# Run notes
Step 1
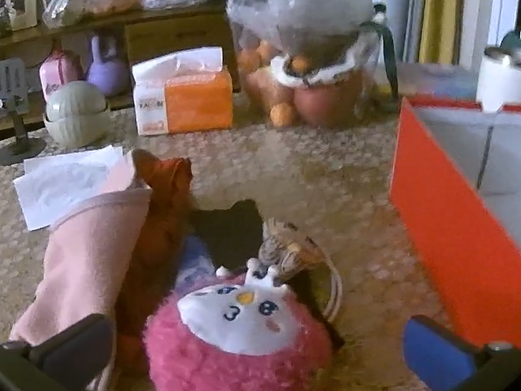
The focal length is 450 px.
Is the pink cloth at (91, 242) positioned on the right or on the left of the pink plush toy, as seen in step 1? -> left
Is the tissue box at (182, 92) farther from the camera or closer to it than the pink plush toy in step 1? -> farther
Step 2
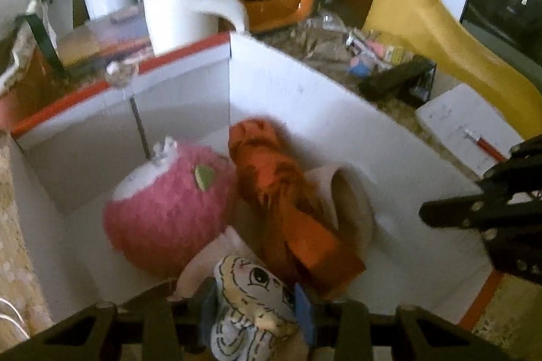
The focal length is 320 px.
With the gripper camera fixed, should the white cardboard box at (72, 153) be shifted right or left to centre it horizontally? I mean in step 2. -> right
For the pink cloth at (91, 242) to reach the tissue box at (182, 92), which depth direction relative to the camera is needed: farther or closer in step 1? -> farther
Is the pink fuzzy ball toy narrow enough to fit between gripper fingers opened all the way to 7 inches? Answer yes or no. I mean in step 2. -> Yes
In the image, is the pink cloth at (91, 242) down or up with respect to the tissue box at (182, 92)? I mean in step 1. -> down
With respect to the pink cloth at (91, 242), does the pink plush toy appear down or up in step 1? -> down
